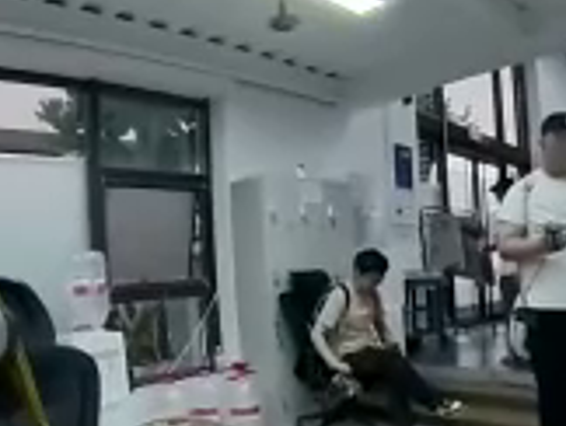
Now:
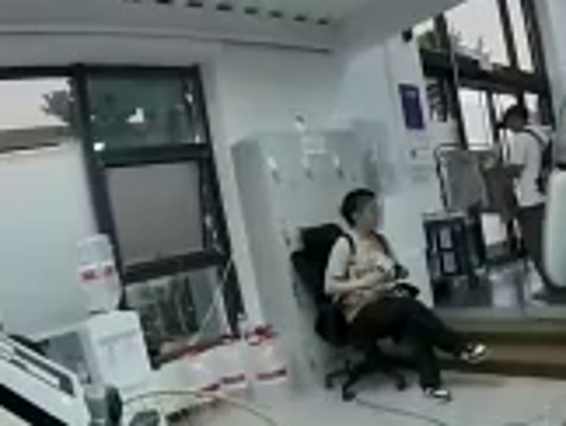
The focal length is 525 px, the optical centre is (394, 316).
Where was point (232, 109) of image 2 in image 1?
[235, 147]
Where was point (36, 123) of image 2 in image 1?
[32, 128]
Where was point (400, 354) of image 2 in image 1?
[374, 404]
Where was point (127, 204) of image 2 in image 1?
[121, 224]
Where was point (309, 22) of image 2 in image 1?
[319, 74]
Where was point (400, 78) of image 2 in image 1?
[395, 138]
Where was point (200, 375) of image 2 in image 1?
[175, 403]
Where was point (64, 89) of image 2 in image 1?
[63, 99]
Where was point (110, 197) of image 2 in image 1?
[106, 215]
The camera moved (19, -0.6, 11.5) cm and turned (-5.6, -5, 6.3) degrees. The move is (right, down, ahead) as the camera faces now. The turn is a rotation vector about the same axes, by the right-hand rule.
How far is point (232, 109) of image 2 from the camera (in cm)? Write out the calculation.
In image 1: (235, 147)
Lens distortion: too large to triangulate
Depth ~ 397.3 cm
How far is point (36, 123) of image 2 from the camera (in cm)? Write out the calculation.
In image 1: (32, 128)
Lens distortion: too large to triangulate
Depth ~ 321.6 cm
